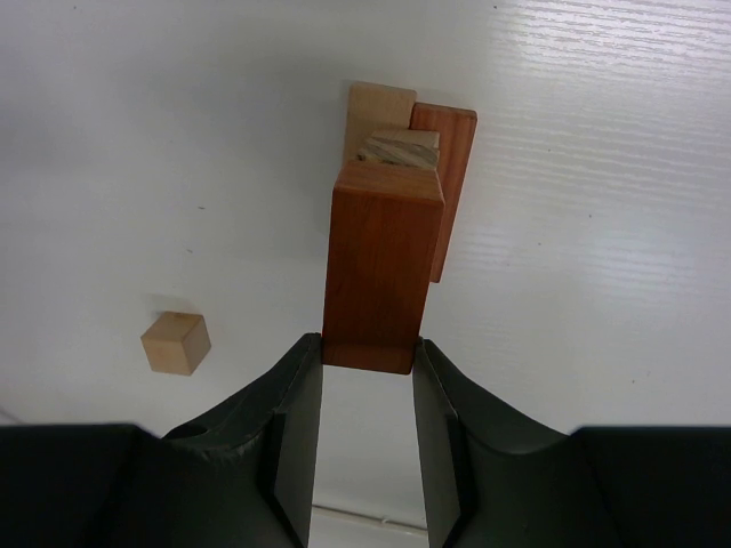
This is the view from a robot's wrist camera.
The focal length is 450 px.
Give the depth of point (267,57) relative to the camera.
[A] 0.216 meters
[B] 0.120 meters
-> A
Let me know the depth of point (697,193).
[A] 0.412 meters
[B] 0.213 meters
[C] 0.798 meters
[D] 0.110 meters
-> B
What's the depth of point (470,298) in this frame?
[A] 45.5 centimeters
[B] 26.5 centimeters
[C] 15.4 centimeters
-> B
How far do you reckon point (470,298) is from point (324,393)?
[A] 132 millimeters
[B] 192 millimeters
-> A
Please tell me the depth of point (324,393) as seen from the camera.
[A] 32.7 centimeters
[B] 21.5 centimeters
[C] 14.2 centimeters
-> A
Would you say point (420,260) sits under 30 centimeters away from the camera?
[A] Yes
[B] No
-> A
